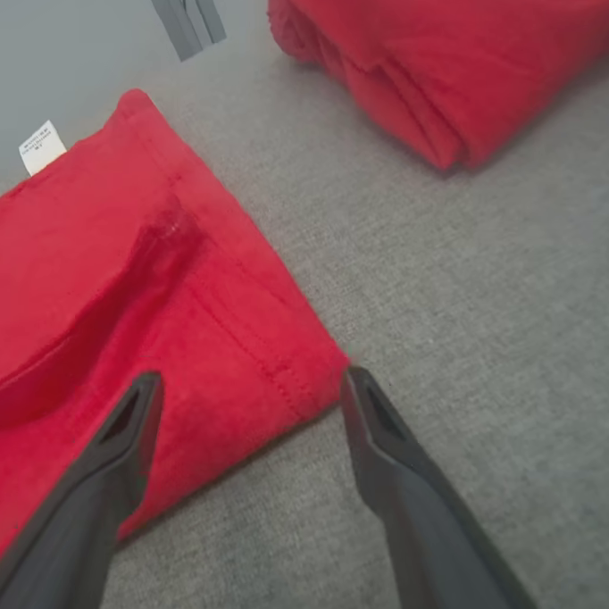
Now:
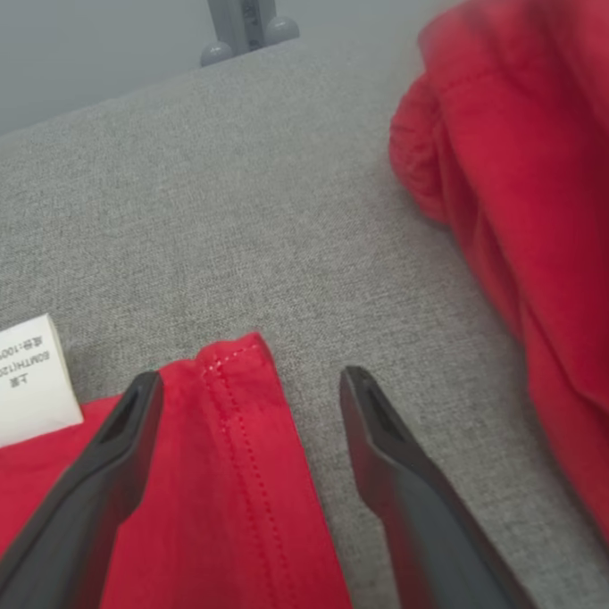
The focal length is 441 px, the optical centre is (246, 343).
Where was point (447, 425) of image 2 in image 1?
[321, 145]
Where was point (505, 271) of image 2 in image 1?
[333, 50]
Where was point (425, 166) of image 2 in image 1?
[287, 26]
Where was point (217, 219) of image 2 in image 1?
[179, 116]
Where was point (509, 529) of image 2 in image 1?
[358, 171]
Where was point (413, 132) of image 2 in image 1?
[276, 11]
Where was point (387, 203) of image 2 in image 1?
[283, 72]
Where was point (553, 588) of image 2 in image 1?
[386, 185]
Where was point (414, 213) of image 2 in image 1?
[300, 70]
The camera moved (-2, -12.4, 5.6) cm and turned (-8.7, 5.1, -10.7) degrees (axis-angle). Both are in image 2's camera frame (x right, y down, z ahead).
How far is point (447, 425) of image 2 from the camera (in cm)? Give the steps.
Match in image 1: (321, 145)
Lens distortion: small
With the camera's turn undone = (321, 145) rotated by (8.7, -5.1, 10.7) degrees = (330, 78)
Disparity in y = 78 - 425 = -347 px
Pixels from centre = 78 - 343 = -265 px
Depth = (focal length * move down - pixels from centre * move ahead) / disparity = (441 * (-12.4) - (-265) * 5.6) / (-347) = (-5468.4 - (-1484)) / (-347) = -3984.4 / (-347) = 11.5 cm
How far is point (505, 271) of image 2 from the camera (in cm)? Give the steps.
Match in image 1: (333, 50)
Lens distortion: small
With the camera's turn undone = (333, 50) rotated by (8.7, -5.1, 10.7) degrees = (365, -29)
Disparity in y = -29 - 271 = -300 px
Pixels from centre = -29 - 343 = -372 px
Depth = (focal length * move down - pixels from centre * move ahead) / disparity = (441 * (-12.4) - (-372) * 5.6) / (-300) = (-5468.4 - (-2083.2)) / (-300) = -3385.2 / (-300) = 11.3 cm
